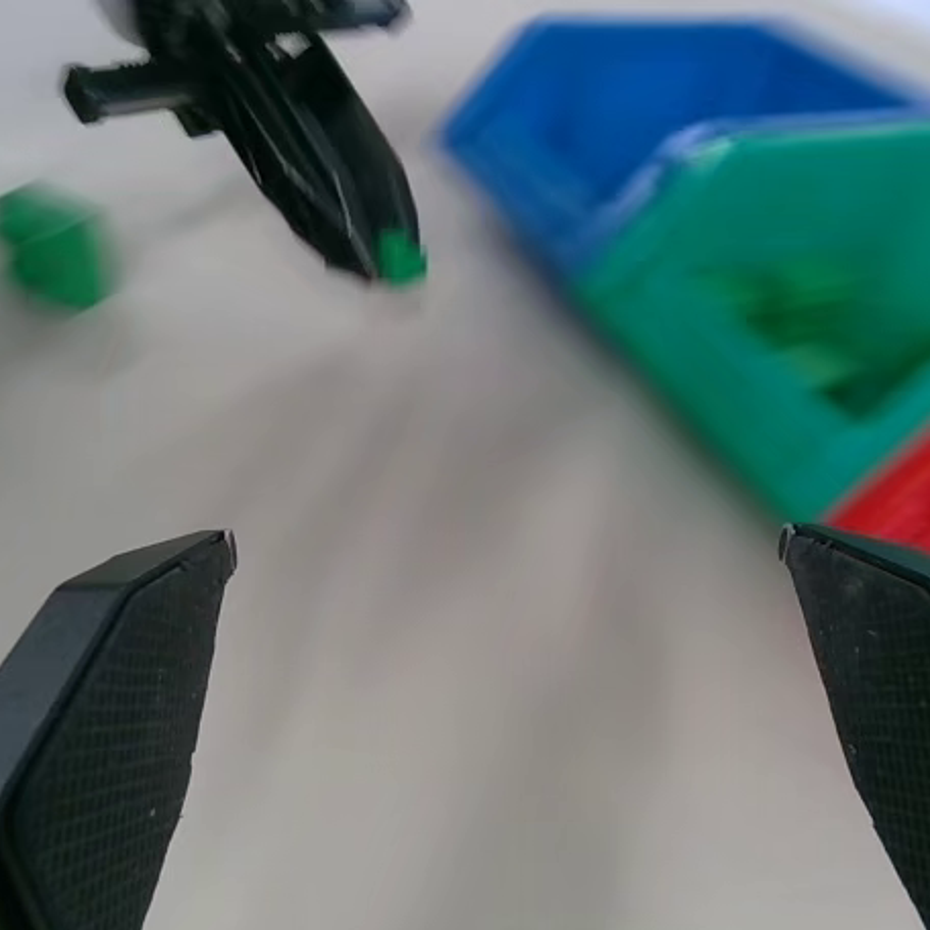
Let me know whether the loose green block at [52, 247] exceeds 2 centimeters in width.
Yes.

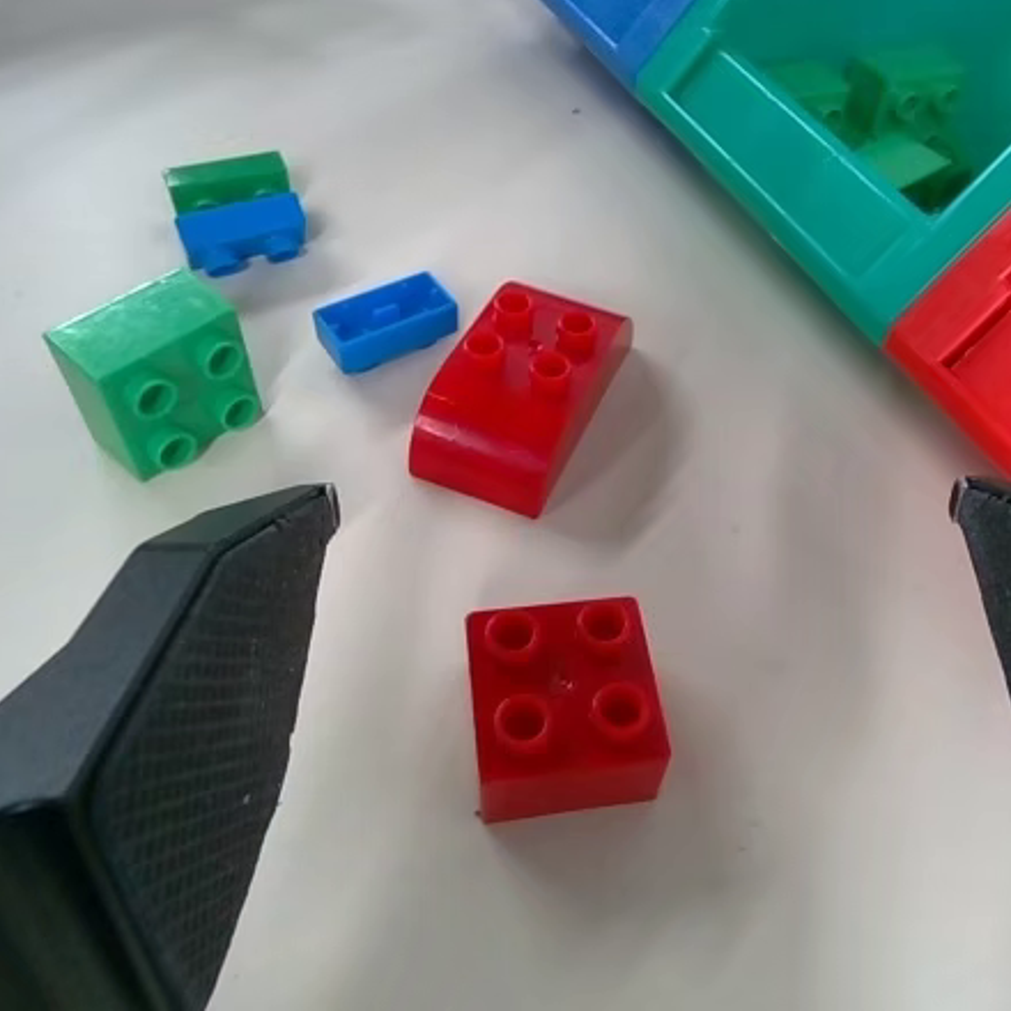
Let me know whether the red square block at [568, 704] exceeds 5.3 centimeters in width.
No.

